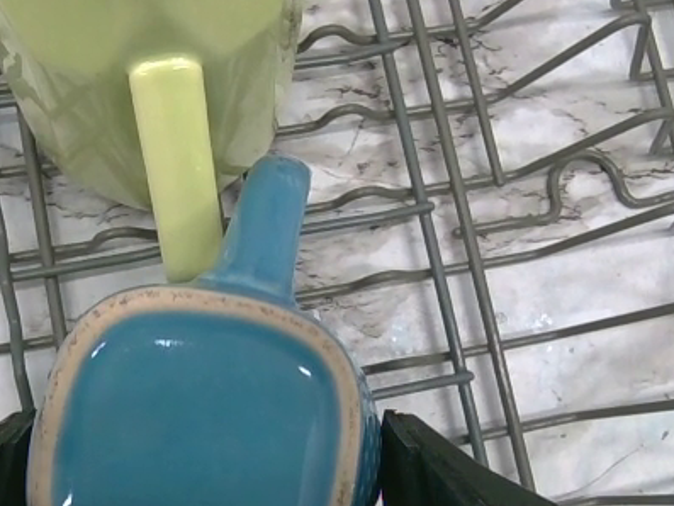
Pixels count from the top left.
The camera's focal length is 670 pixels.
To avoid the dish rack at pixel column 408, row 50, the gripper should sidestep left.
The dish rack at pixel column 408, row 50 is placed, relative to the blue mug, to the right in this shot.
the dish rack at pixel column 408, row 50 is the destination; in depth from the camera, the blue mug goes farther
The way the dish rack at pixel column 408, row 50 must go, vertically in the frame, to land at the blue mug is down.
